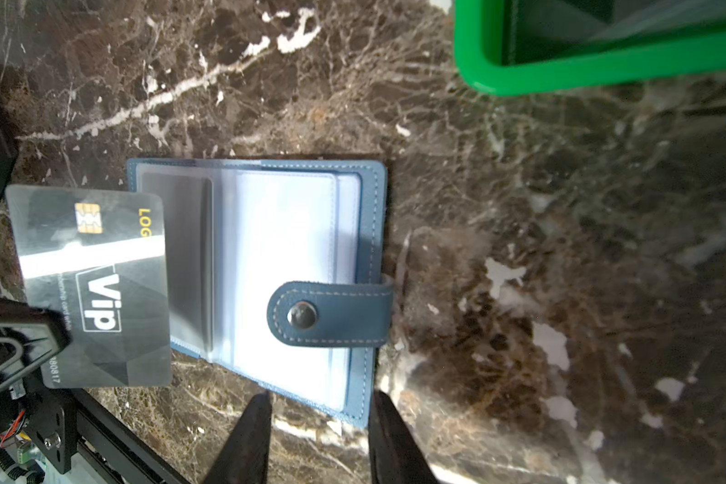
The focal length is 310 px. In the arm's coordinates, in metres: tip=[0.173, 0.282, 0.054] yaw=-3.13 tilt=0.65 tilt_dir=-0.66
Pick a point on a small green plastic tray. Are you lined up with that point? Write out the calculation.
Small green plastic tray: pixel (684, 45)
Where the gripper would land, going straight down: (360, 358)
Error right in the picture ≈ 0.072 m
Error up in the picture ≈ 0.084 m
Picture right, in the arm's axes = (cos(yaw), sin(yaw)) = (cos(-3.13), sin(-3.13)) = (-1.000, -0.012)
Picture up, in the arm's axes = (-sin(yaw), cos(yaw)) = (0.012, -1.000)
Move = error right · picture right + error up · picture up = 0.072 · (-1.000, -0.012) + 0.084 · (0.012, -1.000) = (-0.071, -0.085) m
Goal = tip + move = (0.173, 0.282) + (-0.071, -0.085) = (0.102, 0.197) m
Length of the move = √((-0.071)² + (-0.085)²) = 0.111 m
Lined up (within 0.02 m)? 0.111 ≥ 0.02, so no
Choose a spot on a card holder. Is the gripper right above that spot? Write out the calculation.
Card holder: pixel (272, 227)
Where the gripper would land, going straight down: (360, 358)
Error right in the picture ≈ -0.038 m
Error up in the picture ≈ 0.049 m
Picture right, in the arm's axes = (cos(yaw), sin(yaw)) = (cos(-3.13), sin(-3.13)) = (-1.000, -0.012)
Picture up, in the arm's axes = (-sin(yaw), cos(yaw)) = (0.012, -1.000)
Move = error right · picture right + error up · picture up = -0.038 · (-1.000, -0.012) + 0.049 · (0.012, -1.000) = (0.039, -0.049) m
Goal = tip + move = (0.173, 0.282) + (0.039, -0.049) = (0.212, 0.233) m
Length of the move = √(0.039² + (-0.049)²) = 0.063 m
Lined up (within 0.02 m)? 0.063 ≥ 0.02, so no
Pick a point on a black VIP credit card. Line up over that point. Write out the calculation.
Black VIP credit card: pixel (90, 237)
Where the gripper would land, going straight down: (360, 358)
Error right in the picture ≈ -0.090 m
Error up in the picture ≈ 0.047 m
Picture right, in the arm's axes = (cos(yaw), sin(yaw)) = (cos(-3.13), sin(-3.13)) = (-1.000, -0.012)
Picture up, in the arm's axes = (-sin(yaw), cos(yaw)) = (0.012, -1.000)
Move = error right · picture right + error up · picture up = -0.090 · (-1.000, -0.012) + 0.047 · (0.012, -1.000) = (0.091, -0.046) m
Goal = tip + move = (0.173, 0.282) + (0.091, -0.046) = (0.264, 0.236) m
Length of the move = √(0.091² + (-0.046)²) = 0.102 m
Lined up already (within 0.02 m)? 0.102 ≥ 0.02, so no
